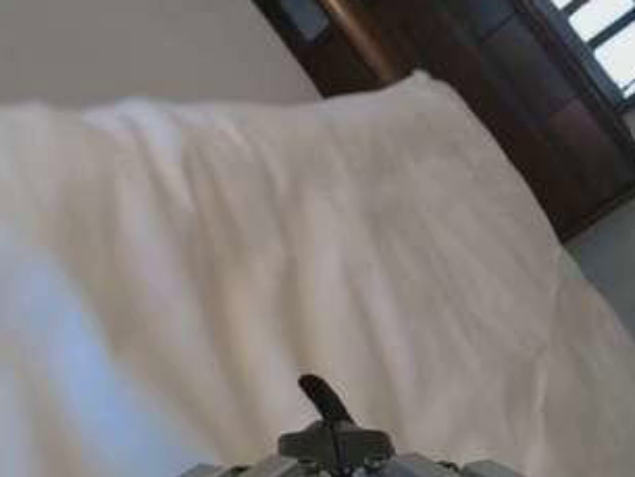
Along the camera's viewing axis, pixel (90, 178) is 29.9 cm out.
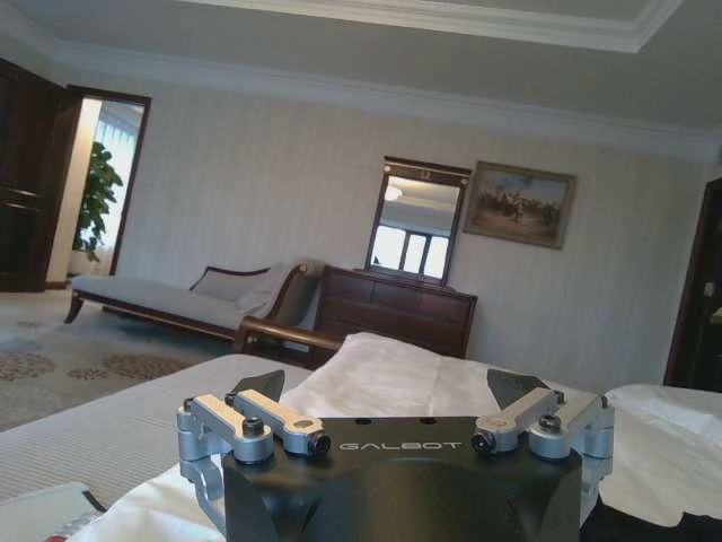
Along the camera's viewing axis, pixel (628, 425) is 110.3 cm out.
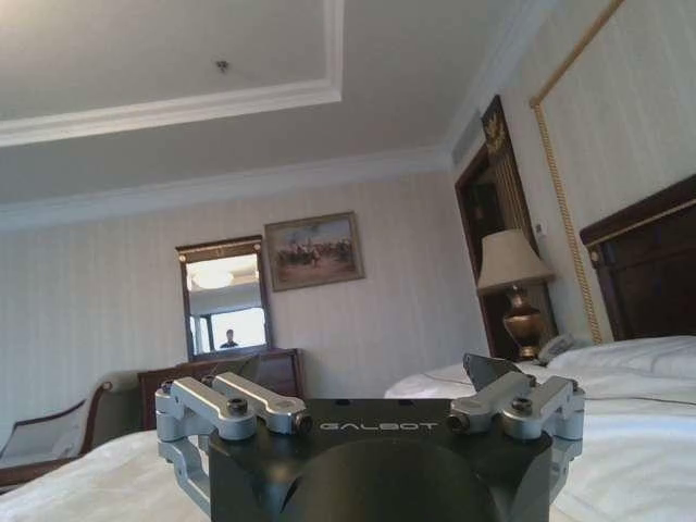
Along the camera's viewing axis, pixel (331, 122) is 317.7 cm out.
